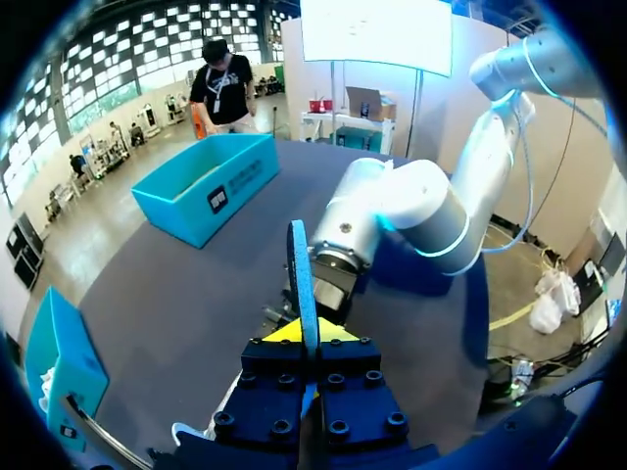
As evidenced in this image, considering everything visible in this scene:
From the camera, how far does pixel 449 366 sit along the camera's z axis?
23.6 centimetres

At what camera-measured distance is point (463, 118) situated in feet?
3.865

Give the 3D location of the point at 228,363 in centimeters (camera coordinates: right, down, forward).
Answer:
(-13.2, 19.7, 26.7)

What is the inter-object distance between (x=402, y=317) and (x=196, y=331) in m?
0.361

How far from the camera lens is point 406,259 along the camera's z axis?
1.297ft

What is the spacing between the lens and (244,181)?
516mm

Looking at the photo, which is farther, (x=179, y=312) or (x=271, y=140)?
(x=271, y=140)

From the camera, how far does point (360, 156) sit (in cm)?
74.1

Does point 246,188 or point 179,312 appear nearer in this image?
point 179,312

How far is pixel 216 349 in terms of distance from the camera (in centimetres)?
28.4

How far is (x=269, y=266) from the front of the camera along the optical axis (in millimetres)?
400

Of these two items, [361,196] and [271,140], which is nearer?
[361,196]

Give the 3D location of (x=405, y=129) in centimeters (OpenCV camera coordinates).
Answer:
(88.6, -104.6, 163.0)

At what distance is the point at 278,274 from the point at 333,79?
1.505 meters

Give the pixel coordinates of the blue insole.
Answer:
[302,274]

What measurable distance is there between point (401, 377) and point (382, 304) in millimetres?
134

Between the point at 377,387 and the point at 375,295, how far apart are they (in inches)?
11.92

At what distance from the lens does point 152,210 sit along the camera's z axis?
16.69 inches
